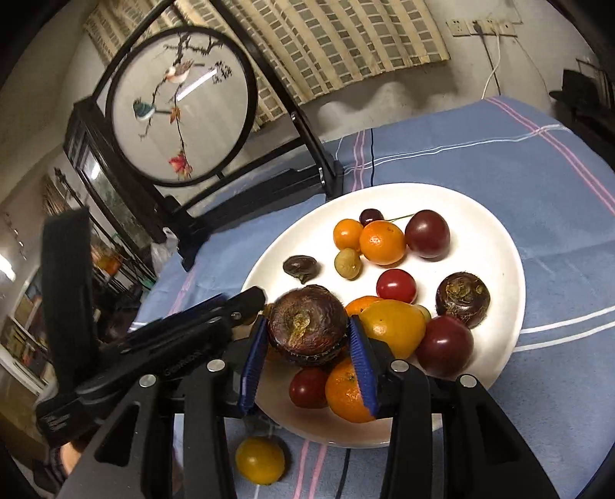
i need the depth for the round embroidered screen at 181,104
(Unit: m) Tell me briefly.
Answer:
0.276 m from the camera.
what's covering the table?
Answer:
it's covered with a blue cloth that has white, pink and dark stripes.
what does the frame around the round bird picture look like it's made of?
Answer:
dark wood, by the look of it
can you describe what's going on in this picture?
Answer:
a black gripper with blue pads is holding a dark, round fruit-like item over a plate of mixed fruit. the plate sits on a striped cloth, and one yellowish fruit lies outside it. behind it there's a round decorative screen with birds on it, and a patterned curtain hangs at the back.
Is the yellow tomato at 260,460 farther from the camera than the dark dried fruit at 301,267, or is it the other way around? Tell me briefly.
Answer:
The dark dried fruit is more distant.
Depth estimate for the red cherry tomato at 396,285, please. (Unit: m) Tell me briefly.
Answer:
0.163 m or so.
